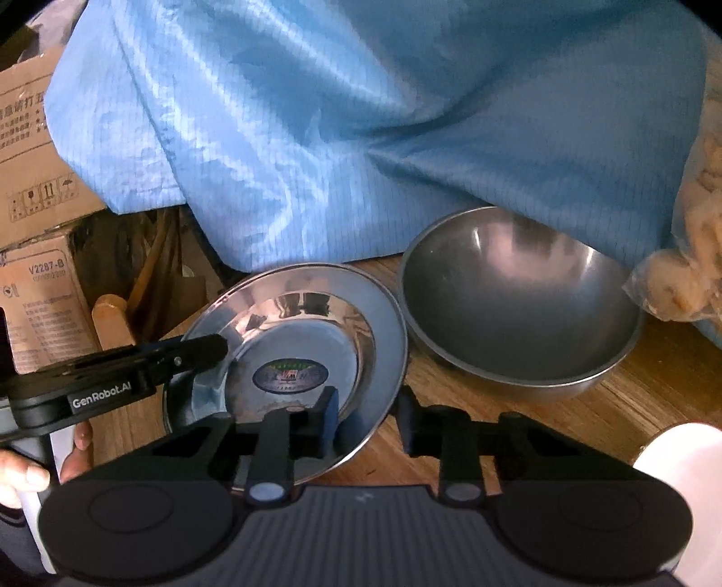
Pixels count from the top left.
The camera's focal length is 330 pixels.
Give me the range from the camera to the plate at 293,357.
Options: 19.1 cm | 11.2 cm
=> 19.1 cm
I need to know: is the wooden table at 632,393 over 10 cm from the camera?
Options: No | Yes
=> Yes
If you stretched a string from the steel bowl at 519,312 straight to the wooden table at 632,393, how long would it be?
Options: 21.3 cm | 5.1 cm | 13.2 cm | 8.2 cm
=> 8.2 cm
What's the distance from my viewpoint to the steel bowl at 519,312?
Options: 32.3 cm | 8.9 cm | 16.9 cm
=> 16.9 cm
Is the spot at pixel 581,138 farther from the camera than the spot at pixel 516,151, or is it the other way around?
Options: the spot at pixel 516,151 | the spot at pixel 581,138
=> the spot at pixel 516,151
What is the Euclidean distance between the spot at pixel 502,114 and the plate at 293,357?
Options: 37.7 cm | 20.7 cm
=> 20.7 cm
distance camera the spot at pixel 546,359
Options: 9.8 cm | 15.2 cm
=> 15.2 cm
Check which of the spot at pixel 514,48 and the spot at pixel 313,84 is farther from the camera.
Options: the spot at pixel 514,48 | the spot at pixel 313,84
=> the spot at pixel 313,84
